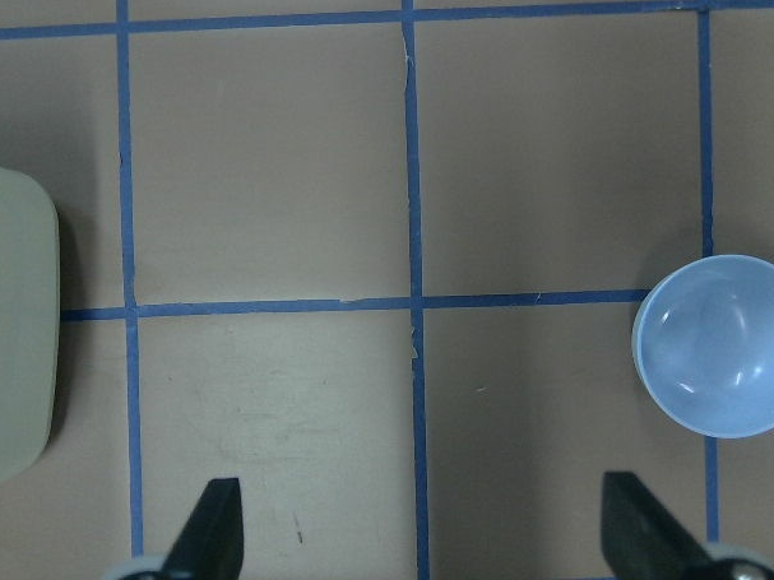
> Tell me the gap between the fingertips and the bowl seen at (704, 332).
0.415 meters
